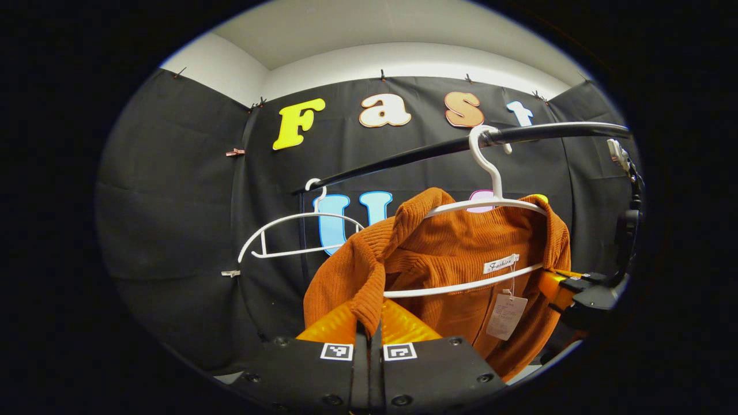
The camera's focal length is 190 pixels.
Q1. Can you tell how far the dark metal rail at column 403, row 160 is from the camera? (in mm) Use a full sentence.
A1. The dark metal rail at column 403, row 160 is at a depth of 225 millimeters.

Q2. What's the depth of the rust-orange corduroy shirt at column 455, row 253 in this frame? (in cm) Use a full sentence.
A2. From the viewpoint of this photo, the rust-orange corduroy shirt at column 455, row 253 is 16.6 centimeters away.

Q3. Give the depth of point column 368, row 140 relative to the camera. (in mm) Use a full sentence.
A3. In camera coordinates, point column 368, row 140 has a depth of 745 millimeters.

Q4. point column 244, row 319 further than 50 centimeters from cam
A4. Yes.

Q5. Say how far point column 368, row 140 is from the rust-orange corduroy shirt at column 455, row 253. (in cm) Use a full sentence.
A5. The straight-line distance between point column 368, row 140 and the rust-orange corduroy shirt at column 455, row 253 is 71.1 centimeters.

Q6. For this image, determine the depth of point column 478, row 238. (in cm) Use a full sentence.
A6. Looking through the camera, point column 478, row 238 is about 16.8 centimeters away.

